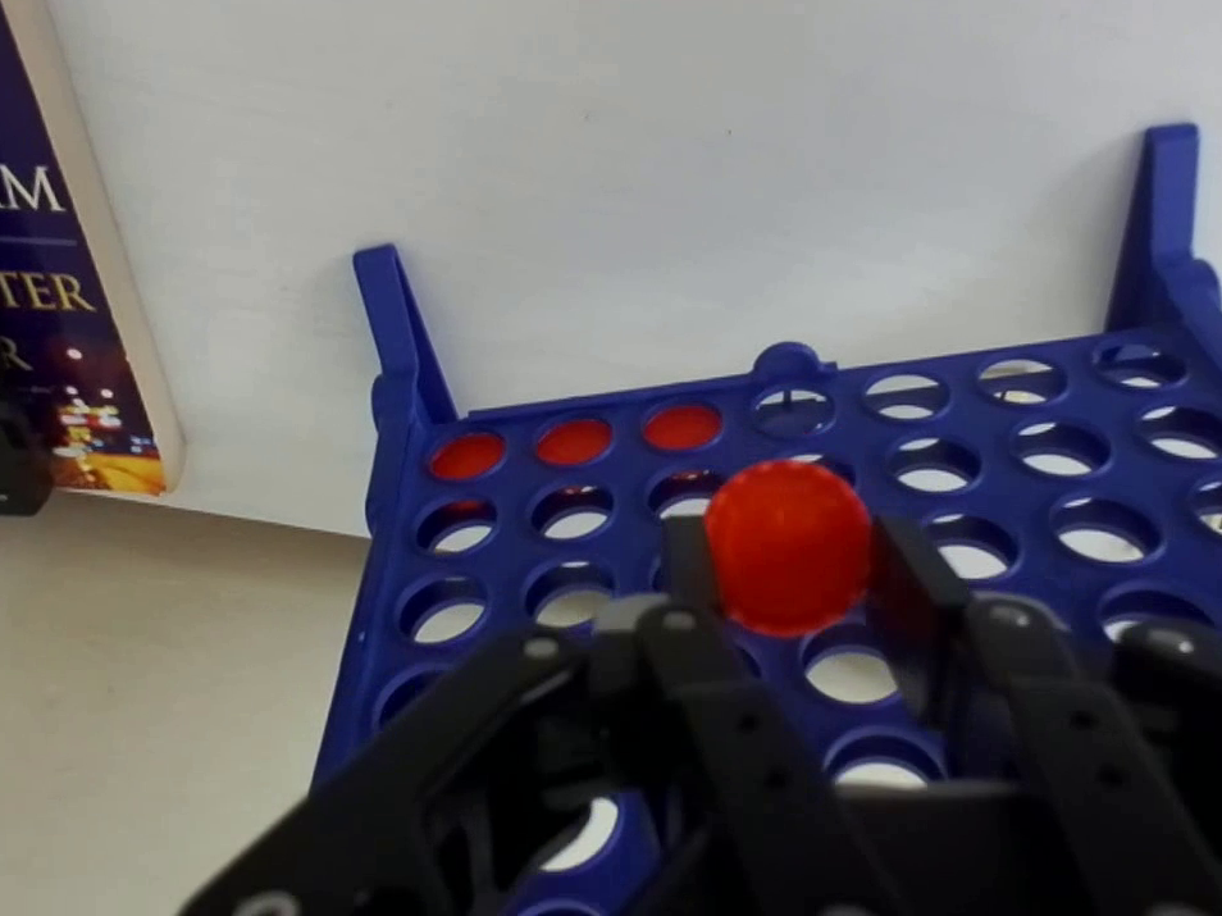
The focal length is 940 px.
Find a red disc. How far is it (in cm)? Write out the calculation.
Pixel: (788, 543)
Edges: (773, 462), (812, 633)
Apparent size = √((812 - 773)² + (633 - 462)²) = 175 px
Physical size ≈ 3.2 cm
Depth = focal length · physical size / apparent size = 940 · 3.2 / 175 = 17.2 cm
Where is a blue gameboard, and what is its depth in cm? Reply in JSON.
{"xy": [1017, 501], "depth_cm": 25.1}
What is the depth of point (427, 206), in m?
0.313
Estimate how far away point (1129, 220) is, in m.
0.323
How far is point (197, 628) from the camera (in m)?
0.418
